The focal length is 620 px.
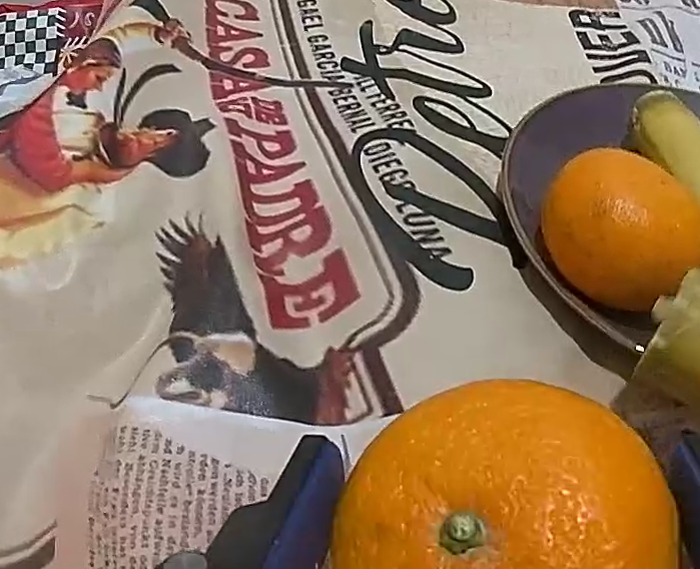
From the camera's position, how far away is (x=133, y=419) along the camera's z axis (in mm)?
192

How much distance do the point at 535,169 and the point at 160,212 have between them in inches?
6.31

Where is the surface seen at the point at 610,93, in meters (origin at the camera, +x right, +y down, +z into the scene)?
(0.134, -0.103, 0.293)

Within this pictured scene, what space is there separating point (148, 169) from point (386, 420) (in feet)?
0.491

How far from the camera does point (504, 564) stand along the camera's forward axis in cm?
8.4

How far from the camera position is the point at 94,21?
2.157 ft

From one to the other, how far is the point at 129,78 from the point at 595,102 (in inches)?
9.37

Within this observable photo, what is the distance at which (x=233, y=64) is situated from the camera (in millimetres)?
336

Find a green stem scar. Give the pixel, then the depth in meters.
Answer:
(462, 532), 0.088 meters

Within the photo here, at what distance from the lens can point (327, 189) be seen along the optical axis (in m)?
0.268

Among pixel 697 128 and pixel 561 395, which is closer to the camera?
pixel 561 395

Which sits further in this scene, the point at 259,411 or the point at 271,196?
the point at 271,196

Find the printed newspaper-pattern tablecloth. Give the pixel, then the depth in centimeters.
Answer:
[208,203], 25.1 centimeters

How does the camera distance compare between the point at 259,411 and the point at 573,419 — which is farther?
the point at 259,411

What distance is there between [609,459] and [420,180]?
18.9 centimetres

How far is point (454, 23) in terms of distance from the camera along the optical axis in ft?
1.261

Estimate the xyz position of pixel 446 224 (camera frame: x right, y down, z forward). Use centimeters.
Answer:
(3.9, -2.4, 24.7)

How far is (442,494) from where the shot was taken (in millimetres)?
94

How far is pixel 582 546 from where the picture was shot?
83mm
